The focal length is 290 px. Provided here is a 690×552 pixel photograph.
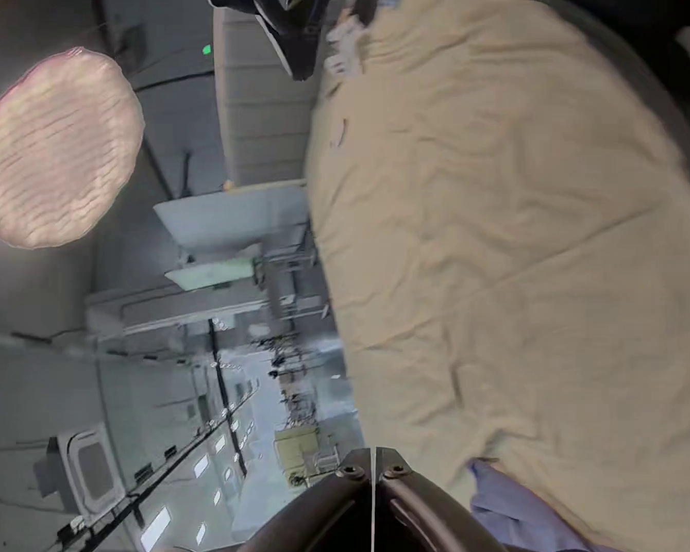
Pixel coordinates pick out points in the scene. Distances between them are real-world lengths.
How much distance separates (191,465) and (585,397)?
8.302 m

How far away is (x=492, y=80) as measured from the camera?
0.253m

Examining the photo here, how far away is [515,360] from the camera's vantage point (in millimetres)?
273

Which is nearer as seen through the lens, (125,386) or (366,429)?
(366,429)

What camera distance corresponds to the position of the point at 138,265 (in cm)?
657.0

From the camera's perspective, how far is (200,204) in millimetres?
2891

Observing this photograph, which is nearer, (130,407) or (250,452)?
(130,407)

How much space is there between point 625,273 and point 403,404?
1.701 feet

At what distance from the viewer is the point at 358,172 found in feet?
2.200

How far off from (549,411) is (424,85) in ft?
1.491

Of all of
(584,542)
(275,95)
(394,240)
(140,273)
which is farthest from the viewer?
(140,273)

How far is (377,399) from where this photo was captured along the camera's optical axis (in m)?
0.741

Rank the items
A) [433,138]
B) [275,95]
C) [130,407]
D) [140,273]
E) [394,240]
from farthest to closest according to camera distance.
1. [140,273]
2. [130,407]
3. [275,95]
4. [394,240]
5. [433,138]

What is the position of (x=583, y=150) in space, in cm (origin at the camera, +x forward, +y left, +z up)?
(17.4, -18.7, 11.3)

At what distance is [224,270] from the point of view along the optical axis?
13.930ft

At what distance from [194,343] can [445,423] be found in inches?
318.04

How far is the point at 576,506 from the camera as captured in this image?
0.541ft

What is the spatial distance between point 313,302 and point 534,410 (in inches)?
152.55

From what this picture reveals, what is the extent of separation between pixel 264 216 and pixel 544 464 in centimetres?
369.1

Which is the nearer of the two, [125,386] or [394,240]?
[394,240]

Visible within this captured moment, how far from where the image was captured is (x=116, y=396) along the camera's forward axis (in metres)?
5.225

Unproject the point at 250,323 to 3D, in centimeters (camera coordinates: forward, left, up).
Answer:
(736.1, 247.3, -119.0)

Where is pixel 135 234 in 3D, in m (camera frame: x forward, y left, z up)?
(6.950, 5.844, 1.367)
